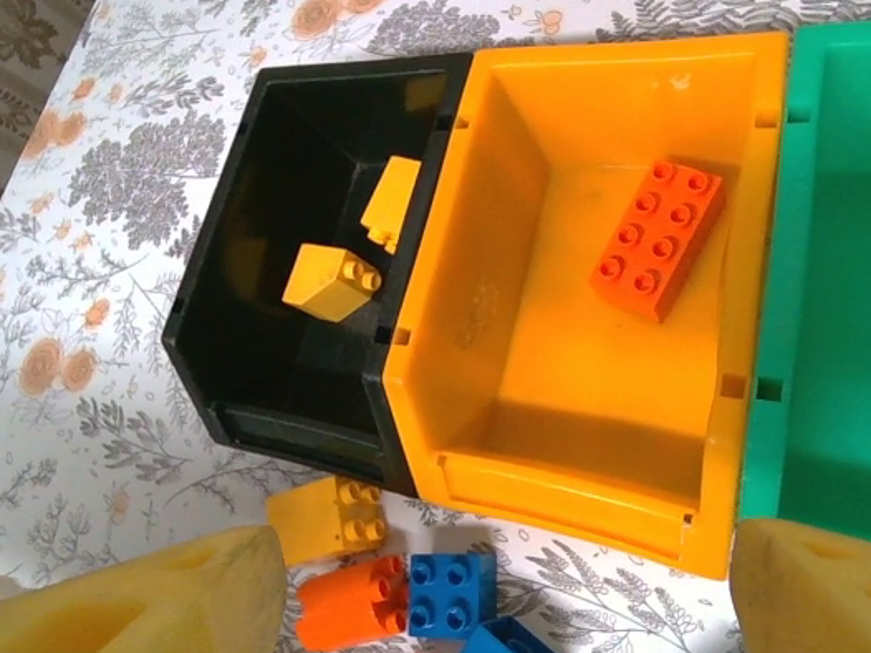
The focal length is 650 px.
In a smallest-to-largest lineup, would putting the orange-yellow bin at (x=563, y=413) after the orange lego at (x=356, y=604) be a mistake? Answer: No.
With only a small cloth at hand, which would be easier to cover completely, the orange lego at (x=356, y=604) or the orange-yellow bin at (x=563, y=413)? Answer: The orange lego.
